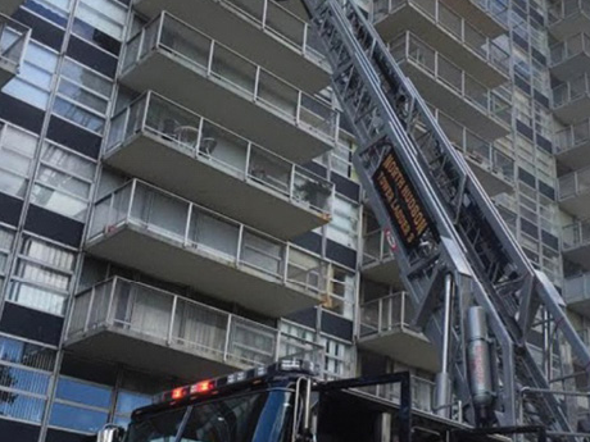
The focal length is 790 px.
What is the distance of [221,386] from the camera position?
6.99 metres

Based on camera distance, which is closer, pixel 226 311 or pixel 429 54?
pixel 226 311

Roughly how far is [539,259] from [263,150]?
1356 cm

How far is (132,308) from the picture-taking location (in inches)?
663

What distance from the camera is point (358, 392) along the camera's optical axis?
6.65 m

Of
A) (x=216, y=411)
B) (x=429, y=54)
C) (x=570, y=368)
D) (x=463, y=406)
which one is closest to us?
(x=216, y=411)

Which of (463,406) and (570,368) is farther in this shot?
(570,368)

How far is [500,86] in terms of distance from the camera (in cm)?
3153

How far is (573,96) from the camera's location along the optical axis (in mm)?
34987

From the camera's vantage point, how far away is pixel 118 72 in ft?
67.4

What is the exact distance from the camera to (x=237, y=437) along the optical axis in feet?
21.3

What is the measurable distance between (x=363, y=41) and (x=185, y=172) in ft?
23.6

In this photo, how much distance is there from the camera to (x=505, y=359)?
342 inches

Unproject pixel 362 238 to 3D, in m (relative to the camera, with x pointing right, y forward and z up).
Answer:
(2.02, 23.63, -0.54)

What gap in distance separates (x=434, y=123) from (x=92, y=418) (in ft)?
32.9

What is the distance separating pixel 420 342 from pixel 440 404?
44.0 feet

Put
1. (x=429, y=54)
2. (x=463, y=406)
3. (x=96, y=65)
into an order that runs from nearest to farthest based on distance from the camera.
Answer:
(x=463, y=406) → (x=96, y=65) → (x=429, y=54)

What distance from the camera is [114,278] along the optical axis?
16.6 meters

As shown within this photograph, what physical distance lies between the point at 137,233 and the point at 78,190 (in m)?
2.44

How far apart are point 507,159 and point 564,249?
4.36 metres

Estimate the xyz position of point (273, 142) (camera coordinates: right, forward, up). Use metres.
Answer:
(-0.57, 22.10, 2.16)

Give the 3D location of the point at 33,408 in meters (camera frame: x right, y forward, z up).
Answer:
(-5.23, 16.23, -3.77)

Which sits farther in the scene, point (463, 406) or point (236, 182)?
point (236, 182)
